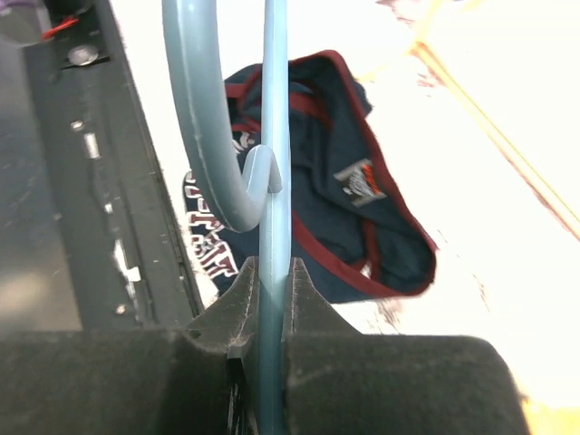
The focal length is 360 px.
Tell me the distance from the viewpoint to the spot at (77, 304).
It's roughly 404 mm from the lens.
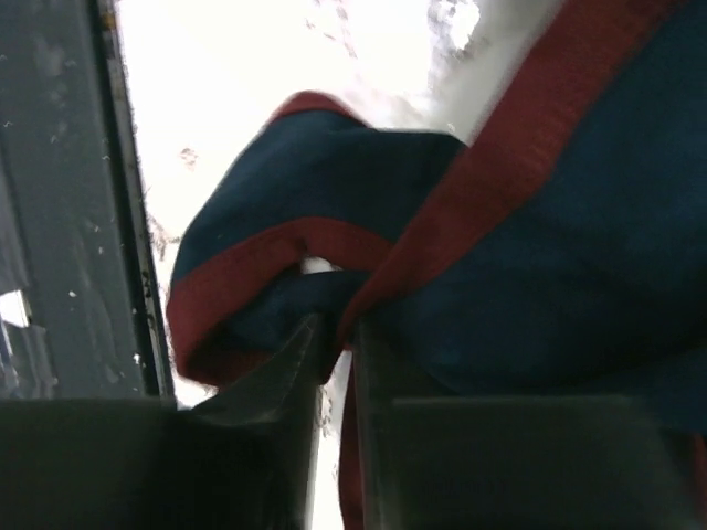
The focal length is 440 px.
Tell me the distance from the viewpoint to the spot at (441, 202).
It's roughly 107 mm from the lens.
